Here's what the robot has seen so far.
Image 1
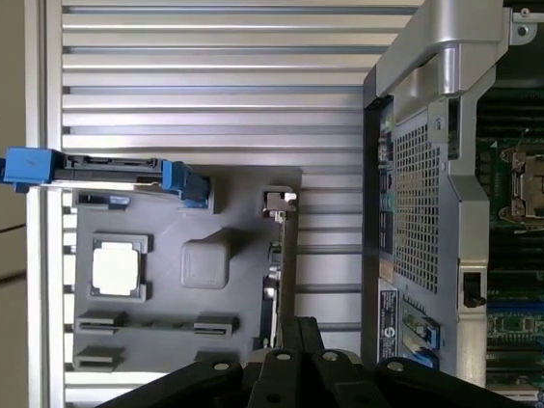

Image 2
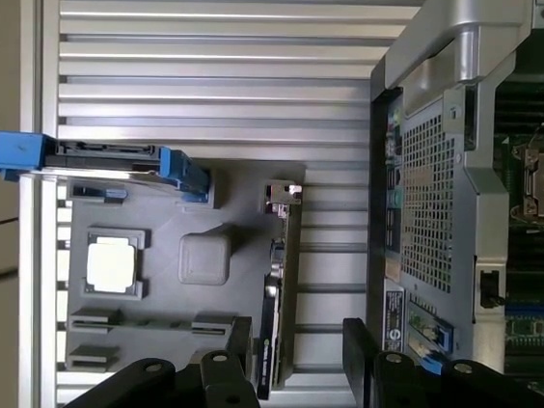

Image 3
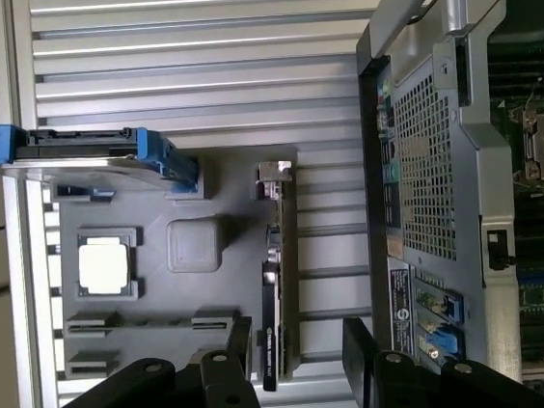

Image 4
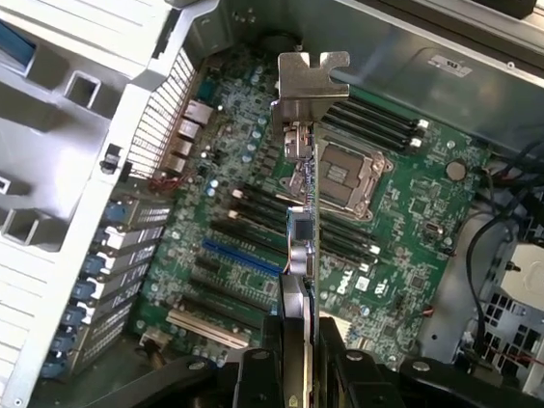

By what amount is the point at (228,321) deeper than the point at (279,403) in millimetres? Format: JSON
{"estimate_mm": 303}
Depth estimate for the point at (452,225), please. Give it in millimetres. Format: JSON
{"estimate_mm": 395}
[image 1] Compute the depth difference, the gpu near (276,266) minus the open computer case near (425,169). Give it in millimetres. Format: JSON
{"estimate_mm": 45}
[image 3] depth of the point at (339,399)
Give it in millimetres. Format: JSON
{"estimate_mm": 353}
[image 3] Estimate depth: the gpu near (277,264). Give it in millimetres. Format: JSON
{"estimate_mm": 276}
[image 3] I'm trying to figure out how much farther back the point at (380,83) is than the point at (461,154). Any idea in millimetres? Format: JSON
{"estimate_mm": 123}
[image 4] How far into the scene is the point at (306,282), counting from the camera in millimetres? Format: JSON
{"estimate_mm": 156}
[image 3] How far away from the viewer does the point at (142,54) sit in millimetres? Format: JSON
{"estimate_mm": 354}
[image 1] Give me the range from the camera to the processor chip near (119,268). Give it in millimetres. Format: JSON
{"estimate_mm": 356}
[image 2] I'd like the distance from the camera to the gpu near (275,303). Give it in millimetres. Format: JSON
{"estimate_mm": 285}
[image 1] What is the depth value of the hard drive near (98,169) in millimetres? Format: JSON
{"estimate_mm": 225}
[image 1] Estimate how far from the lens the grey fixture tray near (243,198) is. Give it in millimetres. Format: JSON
{"estimate_mm": 373}
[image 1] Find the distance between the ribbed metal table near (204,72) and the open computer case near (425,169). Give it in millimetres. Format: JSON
{"estimate_mm": 236}
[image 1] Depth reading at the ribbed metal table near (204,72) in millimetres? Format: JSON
{"estimate_mm": 380}
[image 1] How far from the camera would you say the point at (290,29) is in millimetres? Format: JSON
{"estimate_mm": 380}
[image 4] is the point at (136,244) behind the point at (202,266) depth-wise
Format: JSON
{"estimate": false}
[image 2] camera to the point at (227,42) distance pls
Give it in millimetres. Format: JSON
{"estimate_mm": 367}
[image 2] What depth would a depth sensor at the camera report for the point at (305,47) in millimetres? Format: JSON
{"estimate_mm": 367}
